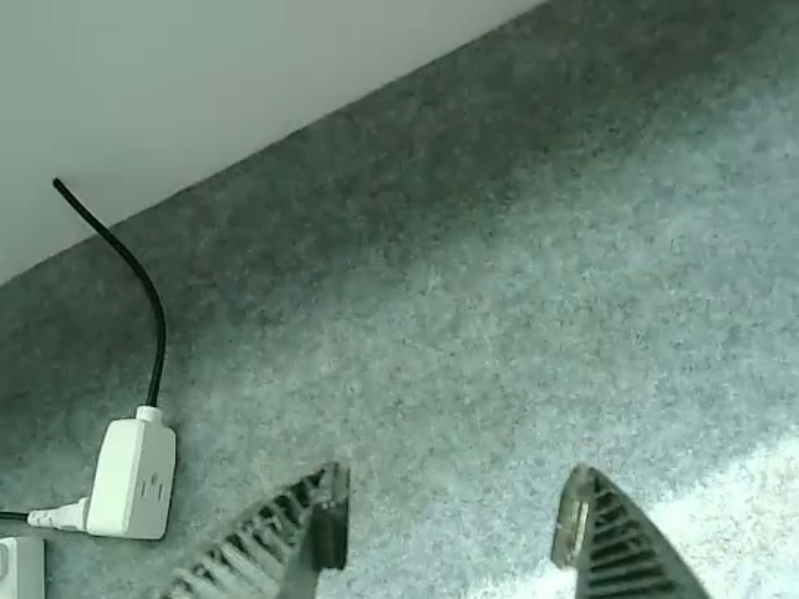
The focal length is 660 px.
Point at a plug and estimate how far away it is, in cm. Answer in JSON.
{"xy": [127, 508], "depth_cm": 27.7}
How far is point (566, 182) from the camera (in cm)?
31.1
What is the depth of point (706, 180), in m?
0.297
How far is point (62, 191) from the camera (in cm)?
32.5
